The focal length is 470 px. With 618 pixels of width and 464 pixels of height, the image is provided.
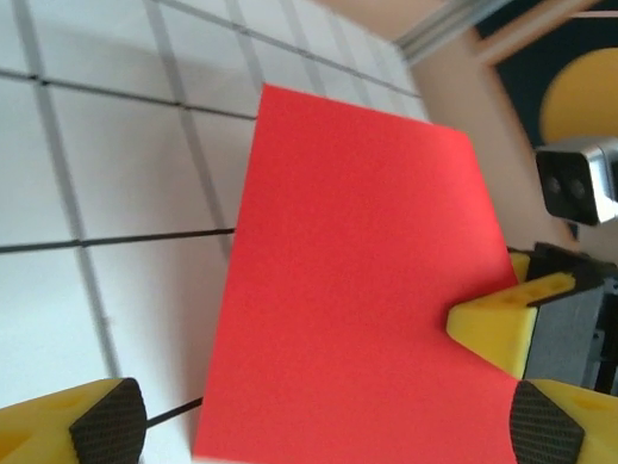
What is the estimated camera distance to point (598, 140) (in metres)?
0.239

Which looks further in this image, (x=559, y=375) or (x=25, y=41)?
(x=25, y=41)

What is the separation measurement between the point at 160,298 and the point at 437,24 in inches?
27.69

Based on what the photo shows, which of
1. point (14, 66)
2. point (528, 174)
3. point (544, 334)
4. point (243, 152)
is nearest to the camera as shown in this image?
point (544, 334)

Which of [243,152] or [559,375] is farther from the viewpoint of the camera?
[243,152]

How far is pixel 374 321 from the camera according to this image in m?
0.227

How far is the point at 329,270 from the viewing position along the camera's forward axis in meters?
0.229

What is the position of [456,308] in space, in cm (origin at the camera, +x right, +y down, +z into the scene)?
(7.0, 3.6, 22.2)

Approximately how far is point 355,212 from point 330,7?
1.613 feet

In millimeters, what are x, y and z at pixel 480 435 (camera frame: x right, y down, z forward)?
(82, 97, 221)

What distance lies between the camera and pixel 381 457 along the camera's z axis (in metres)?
0.224

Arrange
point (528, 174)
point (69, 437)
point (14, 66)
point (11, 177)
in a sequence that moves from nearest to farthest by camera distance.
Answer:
point (69, 437), point (11, 177), point (14, 66), point (528, 174)

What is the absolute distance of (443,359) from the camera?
224mm

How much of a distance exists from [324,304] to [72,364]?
0.124 m

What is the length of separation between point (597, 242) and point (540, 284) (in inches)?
2.41

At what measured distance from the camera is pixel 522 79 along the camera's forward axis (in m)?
0.730

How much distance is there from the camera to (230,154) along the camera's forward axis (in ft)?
1.204

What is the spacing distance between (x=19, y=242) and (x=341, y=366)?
0.547 ft

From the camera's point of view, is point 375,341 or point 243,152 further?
point 243,152

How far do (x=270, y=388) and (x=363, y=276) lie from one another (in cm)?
6.9

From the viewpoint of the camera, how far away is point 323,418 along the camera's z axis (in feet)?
0.738

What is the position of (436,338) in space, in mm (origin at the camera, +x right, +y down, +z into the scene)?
(61, 51, 225)

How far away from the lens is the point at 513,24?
732 mm
